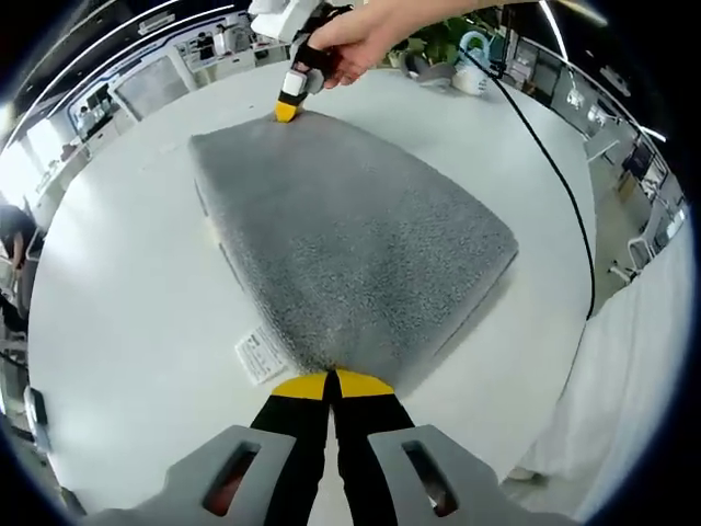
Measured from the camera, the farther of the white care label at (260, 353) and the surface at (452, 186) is the surface at (452, 186).
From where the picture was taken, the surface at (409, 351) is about 11.5 centimetres away.
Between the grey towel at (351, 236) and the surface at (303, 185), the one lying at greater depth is the surface at (303, 185).
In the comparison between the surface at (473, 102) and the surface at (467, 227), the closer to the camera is the surface at (467, 227).
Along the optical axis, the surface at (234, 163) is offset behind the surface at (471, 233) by 4.8 centimetres.
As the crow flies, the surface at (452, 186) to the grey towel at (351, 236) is 10.2 centimetres.
